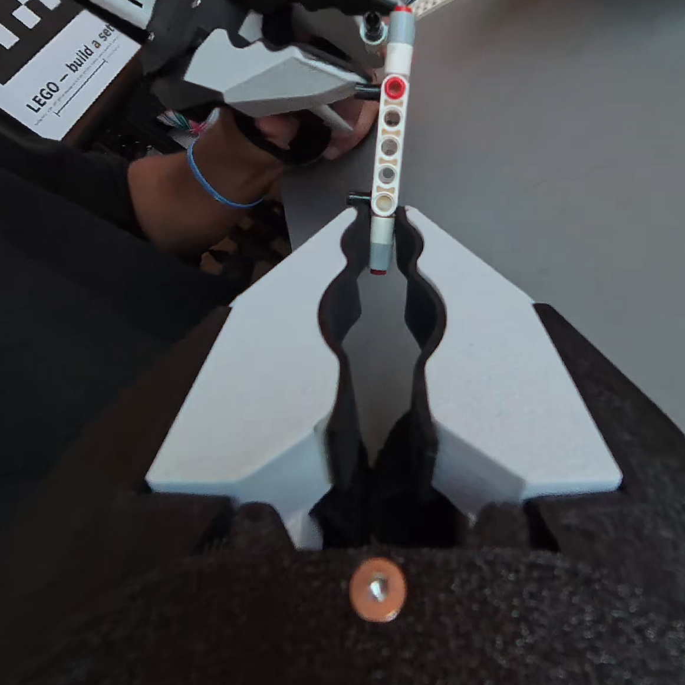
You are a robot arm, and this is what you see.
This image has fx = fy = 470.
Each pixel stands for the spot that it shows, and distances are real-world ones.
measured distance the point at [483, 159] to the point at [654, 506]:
18.4 cm.
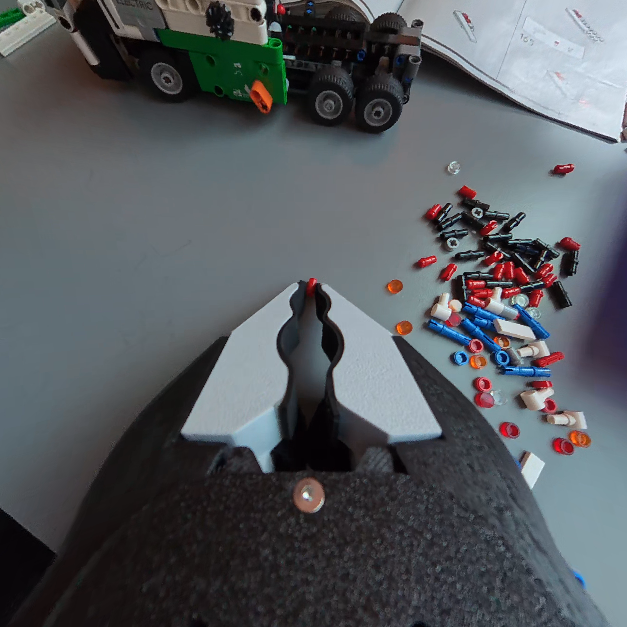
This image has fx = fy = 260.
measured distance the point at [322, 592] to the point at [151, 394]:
13.0 cm.
